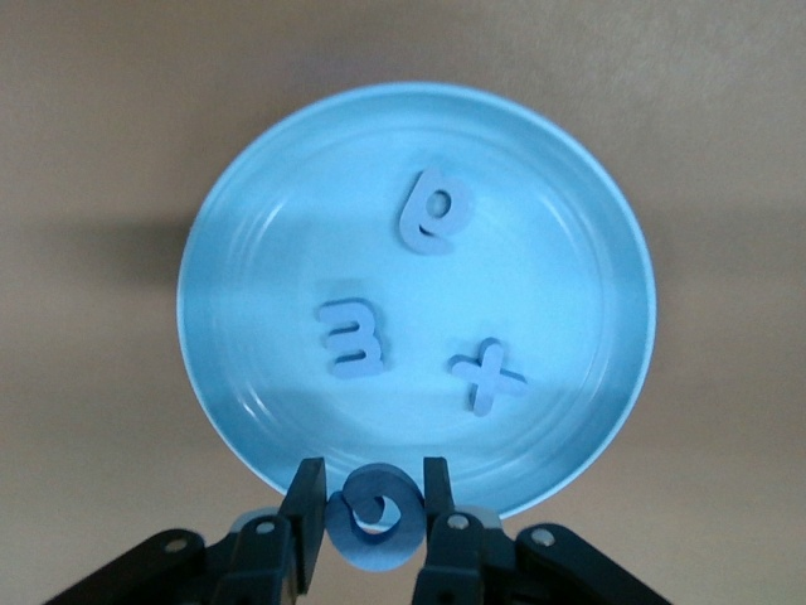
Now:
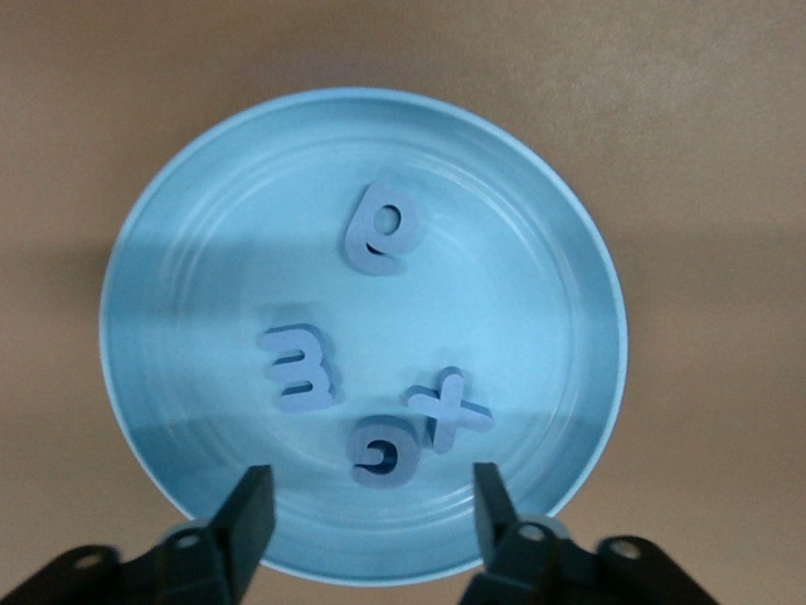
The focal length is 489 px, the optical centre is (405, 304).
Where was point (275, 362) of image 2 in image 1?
[330, 332]
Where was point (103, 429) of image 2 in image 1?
[170, 393]
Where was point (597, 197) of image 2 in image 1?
[630, 182]
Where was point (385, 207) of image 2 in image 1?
[437, 192]
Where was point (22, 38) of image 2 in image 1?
[101, 33]
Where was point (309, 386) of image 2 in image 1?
[362, 354]
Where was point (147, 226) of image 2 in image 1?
[221, 208]
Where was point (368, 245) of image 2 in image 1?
[420, 226]
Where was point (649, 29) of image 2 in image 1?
[685, 24]
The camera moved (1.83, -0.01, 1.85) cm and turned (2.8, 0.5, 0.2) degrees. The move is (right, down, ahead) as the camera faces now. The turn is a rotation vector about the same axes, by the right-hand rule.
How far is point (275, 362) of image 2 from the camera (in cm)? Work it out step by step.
Match in image 1: (330, 332)
Lens distortion: small
With the camera's turn undone = (330, 332) rotated by (-2.8, -0.5, -0.2) degrees = (325, 356)
Disparity in x = 325 − 275 = 50 px
Pixels from centre = 325 − 405 = -80 px
Depth = (focal length × move right − pixels from centre × move ahead) ÷ disparity = (489 × 1.83 − (-80) × 1.85) ÷ 50 = (894.87 − (-148)) ÷ 50 = 1042.87 ÷ 50 = 20.9 cm
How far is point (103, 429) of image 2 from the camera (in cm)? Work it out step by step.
Match in image 1: (170, 393)
Lens distortion: small
With the camera's turn undone = (170, 393) rotated by (-2.8, -0.5, -0.2) degrees = (163, 419)
Disparity in x = 163 − 103 = 60 px
Pixels from centre = 163 − 405 = -242 px
Depth = (focal length × move right − pixels from centre × move ahead) ÷ disparity = (489 × 1.83 − (-242) × 1.85) ÷ 60 = (894.87 − (-447.7)) ÷ 60 = 1342.57 ÷ 60 = 22.4 cm
